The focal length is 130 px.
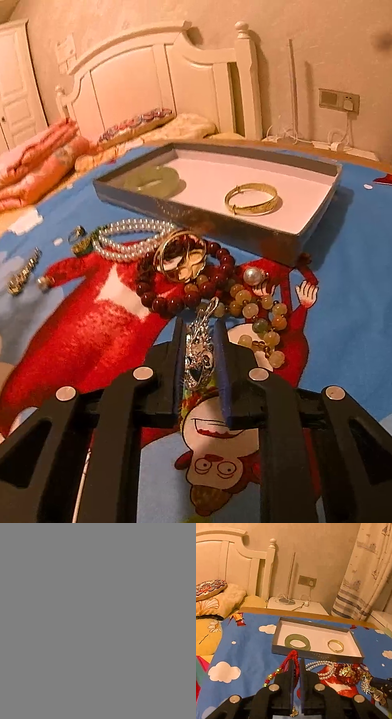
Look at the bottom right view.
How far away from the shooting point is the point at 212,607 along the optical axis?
729 mm

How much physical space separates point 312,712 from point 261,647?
0.314 m

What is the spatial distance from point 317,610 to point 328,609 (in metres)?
0.298

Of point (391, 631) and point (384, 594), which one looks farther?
point (384, 594)

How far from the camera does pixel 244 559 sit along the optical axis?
3.261 feet

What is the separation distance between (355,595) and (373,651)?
633 millimetres

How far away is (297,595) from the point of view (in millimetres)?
1266

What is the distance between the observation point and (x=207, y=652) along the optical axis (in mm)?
470

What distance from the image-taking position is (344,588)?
3.238 feet

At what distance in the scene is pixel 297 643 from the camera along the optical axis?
0.400 meters

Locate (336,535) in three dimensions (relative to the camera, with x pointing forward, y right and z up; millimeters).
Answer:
(992, 404, 845)

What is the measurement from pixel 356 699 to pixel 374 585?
2.840 ft

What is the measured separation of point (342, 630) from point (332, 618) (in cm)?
16.8

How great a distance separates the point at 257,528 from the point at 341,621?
1.071m

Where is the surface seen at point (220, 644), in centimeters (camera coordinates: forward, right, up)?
(32.8, -22.1, -6.7)

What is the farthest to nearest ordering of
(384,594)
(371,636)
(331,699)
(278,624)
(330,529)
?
(330,529), (384,594), (371,636), (278,624), (331,699)

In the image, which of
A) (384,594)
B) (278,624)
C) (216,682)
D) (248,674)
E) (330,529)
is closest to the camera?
(216,682)

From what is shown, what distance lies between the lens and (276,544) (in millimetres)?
1007

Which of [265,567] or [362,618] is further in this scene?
[265,567]

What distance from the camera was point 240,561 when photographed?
998 mm

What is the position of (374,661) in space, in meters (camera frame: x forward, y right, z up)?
(0.381, 0.294, -0.142)

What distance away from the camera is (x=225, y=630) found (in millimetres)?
401

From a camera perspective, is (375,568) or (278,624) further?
(375,568)
